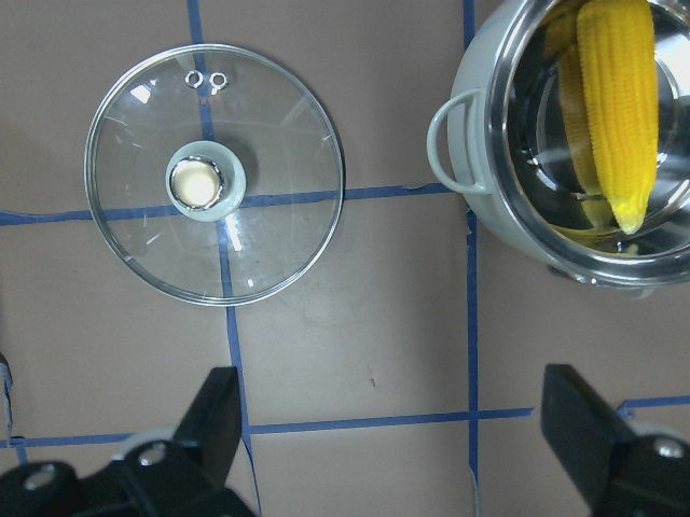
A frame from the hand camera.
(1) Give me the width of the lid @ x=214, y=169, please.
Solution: 0.237 m
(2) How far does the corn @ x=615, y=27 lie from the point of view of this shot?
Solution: 0.356 m
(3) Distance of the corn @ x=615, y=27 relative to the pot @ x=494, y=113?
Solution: 0.118 m
